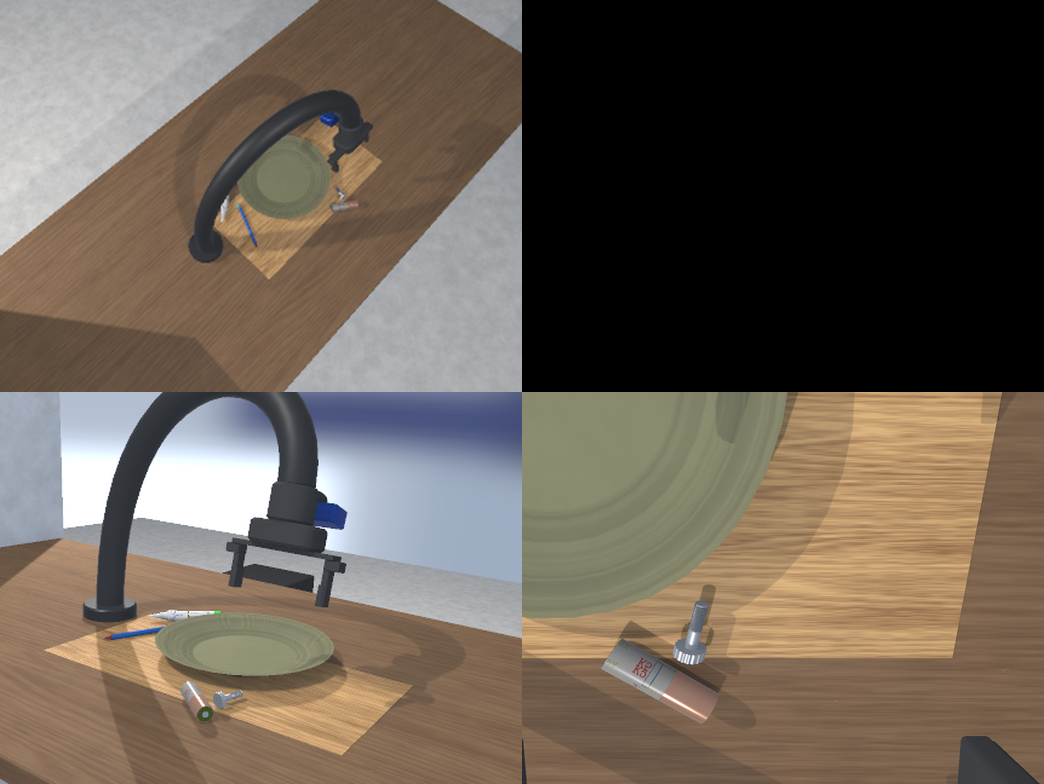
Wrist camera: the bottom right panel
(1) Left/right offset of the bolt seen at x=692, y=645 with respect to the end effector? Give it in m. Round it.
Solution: left 0.04m
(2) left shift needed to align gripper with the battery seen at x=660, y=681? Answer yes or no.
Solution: yes
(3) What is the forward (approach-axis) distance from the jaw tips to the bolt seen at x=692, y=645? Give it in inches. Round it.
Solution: 5in
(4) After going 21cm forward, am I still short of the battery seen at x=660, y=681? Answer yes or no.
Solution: no
